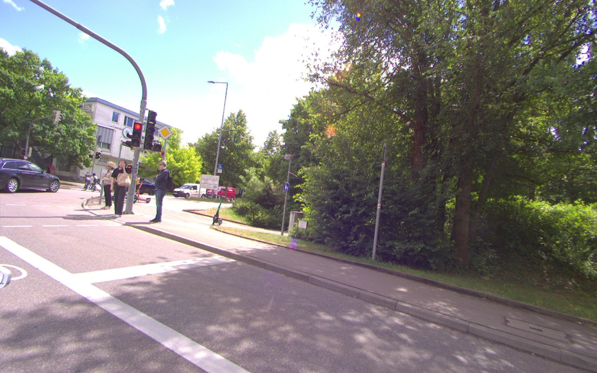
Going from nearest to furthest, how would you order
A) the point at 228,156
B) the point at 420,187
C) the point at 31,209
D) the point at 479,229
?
the point at 420,187 → the point at 31,209 → the point at 479,229 → the point at 228,156

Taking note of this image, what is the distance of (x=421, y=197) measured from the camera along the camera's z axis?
828 cm

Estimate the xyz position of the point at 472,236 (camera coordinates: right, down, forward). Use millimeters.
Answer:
(5346, 1229, 9527)

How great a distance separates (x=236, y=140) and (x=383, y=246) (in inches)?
864

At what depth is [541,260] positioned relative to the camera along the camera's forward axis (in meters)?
9.92

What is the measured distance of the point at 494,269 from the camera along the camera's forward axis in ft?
31.1

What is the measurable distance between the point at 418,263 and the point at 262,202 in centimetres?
1499

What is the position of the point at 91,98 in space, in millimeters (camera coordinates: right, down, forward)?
(-26539, -11820, 39172)

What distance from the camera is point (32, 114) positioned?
114ft

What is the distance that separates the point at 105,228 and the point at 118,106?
134ft

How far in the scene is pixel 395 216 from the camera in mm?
8289

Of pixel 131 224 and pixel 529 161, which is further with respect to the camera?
pixel 529 161

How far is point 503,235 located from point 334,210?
663 cm

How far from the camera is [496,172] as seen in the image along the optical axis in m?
10.0

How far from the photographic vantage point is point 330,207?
8.84m

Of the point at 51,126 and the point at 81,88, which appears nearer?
the point at 51,126

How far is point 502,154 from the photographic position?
8593 millimetres

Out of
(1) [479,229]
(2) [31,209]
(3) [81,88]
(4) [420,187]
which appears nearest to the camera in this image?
(4) [420,187]

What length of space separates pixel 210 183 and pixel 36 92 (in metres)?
20.3

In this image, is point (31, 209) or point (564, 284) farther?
point (31, 209)

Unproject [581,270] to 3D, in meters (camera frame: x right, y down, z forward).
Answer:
(8.41, 2.19, 9.17)

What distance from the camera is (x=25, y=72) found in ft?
98.2

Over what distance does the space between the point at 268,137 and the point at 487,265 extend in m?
30.3
